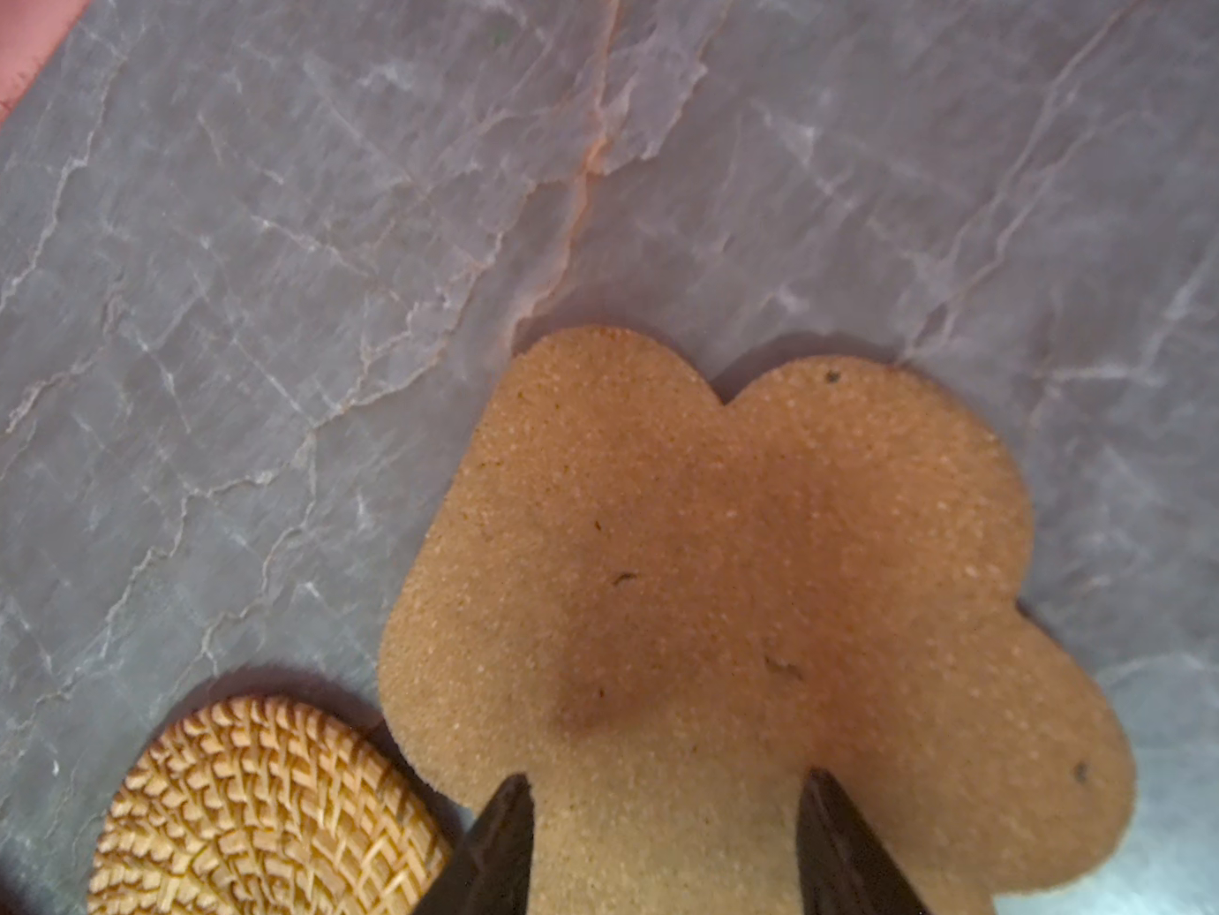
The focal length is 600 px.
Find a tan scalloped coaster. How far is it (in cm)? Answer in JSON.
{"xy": [706, 601], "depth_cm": 10.2}
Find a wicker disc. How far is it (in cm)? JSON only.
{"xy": [271, 848], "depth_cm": 12.8}
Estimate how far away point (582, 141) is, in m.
0.117
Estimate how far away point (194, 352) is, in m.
0.142
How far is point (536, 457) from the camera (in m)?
0.111
